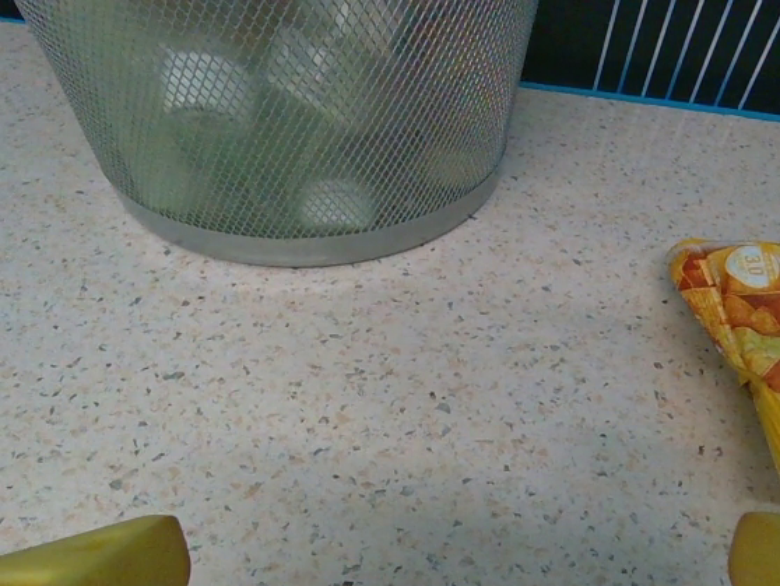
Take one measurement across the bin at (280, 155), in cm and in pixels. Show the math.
True size ≈ 17.8 cm
Edge pixels: (84, 133), (508, 133)
Size in pixels = 508 − 84 = 424 px
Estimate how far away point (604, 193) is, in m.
0.303
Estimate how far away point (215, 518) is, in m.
0.169
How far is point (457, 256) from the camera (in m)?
0.259
